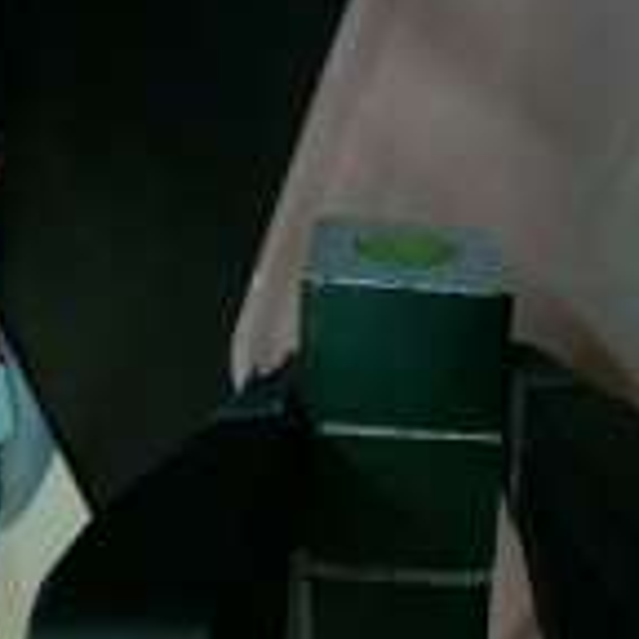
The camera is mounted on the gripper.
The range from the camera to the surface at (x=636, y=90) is 17 cm.
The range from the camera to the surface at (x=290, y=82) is 25 cm.
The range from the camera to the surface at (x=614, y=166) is 17 cm.
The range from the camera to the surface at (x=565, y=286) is 18 cm.
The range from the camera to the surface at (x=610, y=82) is 17 cm.
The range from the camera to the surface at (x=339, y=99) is 23 cm.
